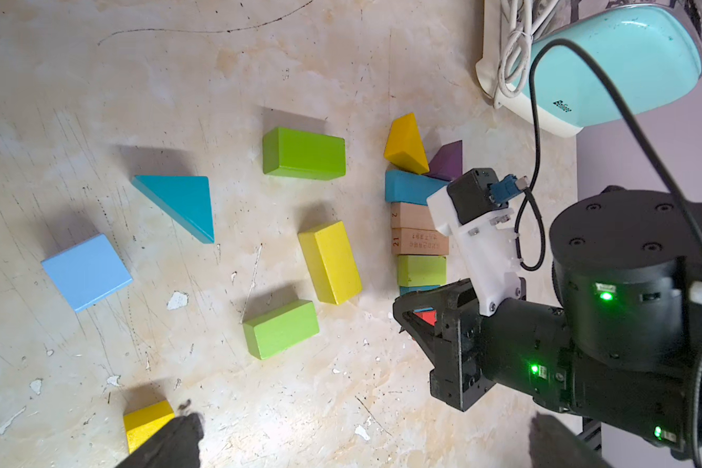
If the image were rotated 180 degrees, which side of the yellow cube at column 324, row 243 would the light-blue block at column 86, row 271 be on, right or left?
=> Right
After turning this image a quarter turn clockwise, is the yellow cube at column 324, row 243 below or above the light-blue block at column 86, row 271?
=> Below
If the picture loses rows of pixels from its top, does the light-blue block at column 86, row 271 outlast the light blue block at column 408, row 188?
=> Yes
